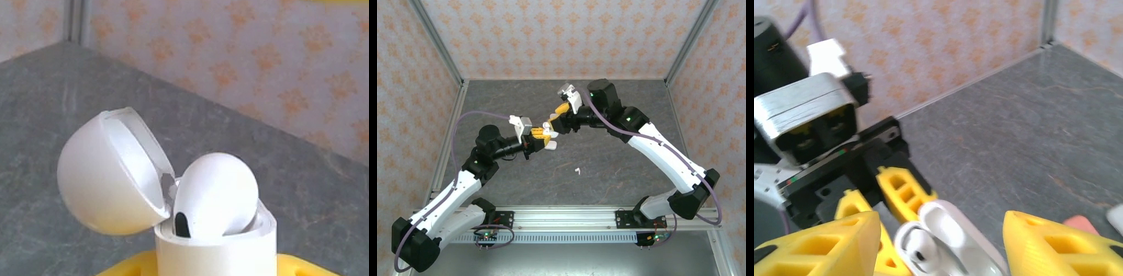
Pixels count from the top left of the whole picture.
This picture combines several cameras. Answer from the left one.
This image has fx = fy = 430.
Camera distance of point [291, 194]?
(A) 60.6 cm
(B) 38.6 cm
A
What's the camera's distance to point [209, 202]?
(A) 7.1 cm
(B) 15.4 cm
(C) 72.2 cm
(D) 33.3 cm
A
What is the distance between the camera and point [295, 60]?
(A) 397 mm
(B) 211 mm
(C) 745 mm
C
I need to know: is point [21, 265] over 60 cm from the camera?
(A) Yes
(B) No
B
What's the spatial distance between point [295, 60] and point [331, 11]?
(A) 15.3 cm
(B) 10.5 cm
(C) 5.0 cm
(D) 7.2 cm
B
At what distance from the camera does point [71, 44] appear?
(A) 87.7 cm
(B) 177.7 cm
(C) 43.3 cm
A
